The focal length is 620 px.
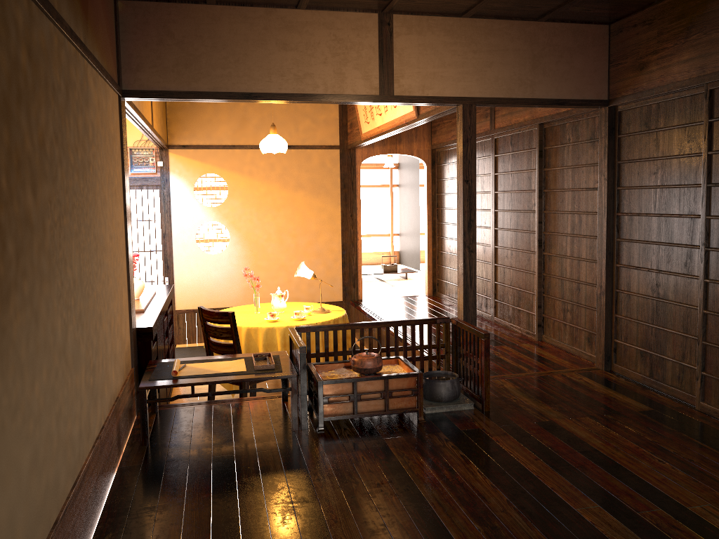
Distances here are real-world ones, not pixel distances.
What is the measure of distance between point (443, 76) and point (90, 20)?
2311 mm

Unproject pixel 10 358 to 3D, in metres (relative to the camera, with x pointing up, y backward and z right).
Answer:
(-0.29, -1.66, -0.93)

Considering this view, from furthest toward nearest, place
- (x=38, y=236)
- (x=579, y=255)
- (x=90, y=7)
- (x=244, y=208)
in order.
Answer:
(x=244, y=208) → (x=579, y=255) → (x=90, y=7) → (x=38, y=236)

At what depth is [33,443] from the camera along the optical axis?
184 centimetres

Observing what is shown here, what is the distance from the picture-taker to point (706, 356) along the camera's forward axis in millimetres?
3810

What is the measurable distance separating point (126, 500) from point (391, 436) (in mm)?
1428

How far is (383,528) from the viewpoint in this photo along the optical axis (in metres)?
2.56

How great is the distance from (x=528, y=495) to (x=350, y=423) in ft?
4.10

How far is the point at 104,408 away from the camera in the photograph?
2.96 m

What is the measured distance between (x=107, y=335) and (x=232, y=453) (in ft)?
2.99

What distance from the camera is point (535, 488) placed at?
287cm

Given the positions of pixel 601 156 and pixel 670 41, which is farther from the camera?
pixel 601 156

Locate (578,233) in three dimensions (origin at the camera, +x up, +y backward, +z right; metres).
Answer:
(0.15, -5.19, 1.83)

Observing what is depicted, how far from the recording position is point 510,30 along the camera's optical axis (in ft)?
14.5

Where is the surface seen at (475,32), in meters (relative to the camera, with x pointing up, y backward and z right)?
(1.53, -4.35, 0.81)

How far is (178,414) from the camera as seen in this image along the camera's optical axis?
397 cm

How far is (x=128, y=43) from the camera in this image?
12.6ft

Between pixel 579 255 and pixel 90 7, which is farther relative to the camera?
pixel 579 255

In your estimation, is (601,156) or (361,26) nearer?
(361,26)

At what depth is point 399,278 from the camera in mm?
10452

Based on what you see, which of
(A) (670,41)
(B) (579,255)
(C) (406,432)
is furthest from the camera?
(B) (579,255)

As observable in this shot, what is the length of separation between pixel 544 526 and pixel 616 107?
3227 mm

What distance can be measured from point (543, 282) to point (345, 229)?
315cm
